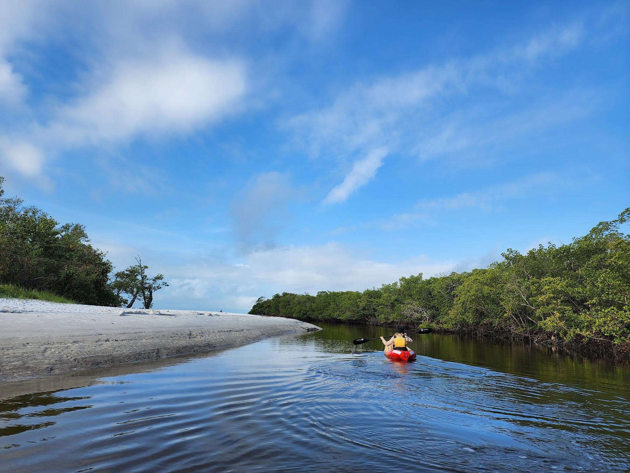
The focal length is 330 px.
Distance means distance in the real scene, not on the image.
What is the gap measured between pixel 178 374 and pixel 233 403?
12.6 ft

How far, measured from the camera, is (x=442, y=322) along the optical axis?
5491cm

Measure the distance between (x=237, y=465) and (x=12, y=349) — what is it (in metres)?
9.76

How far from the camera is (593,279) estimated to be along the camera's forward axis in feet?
79.7

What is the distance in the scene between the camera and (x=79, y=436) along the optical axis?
15.5ft

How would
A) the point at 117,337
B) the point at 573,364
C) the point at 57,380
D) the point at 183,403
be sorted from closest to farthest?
the point at 183,403
the point at 57,380
the point at 117,337
the point at 573,364

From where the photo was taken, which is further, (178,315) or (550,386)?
(178,315)

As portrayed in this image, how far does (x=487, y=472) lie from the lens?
4449mm

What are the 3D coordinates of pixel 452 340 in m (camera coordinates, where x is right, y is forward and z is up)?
(16.74, 40.28, -12.60)

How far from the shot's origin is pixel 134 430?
202 inches

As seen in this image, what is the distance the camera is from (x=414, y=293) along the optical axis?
65250 millimetres

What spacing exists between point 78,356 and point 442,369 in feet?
47.1

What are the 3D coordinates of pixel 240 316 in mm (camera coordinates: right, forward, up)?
(-11701, 52000, -12582)

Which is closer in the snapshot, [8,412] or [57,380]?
[8,412]

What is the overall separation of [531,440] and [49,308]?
24146 millimetres

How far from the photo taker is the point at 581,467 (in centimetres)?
495

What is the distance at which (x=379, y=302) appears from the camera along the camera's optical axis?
7900 cm

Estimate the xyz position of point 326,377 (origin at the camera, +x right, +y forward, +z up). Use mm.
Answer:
(399, 11586, -4938)

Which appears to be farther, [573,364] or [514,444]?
[573,364]

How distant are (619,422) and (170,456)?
9.68 metres

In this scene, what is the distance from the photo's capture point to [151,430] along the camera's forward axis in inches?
204

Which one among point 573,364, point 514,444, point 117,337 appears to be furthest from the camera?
point 573,364

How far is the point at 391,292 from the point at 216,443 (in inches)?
2957
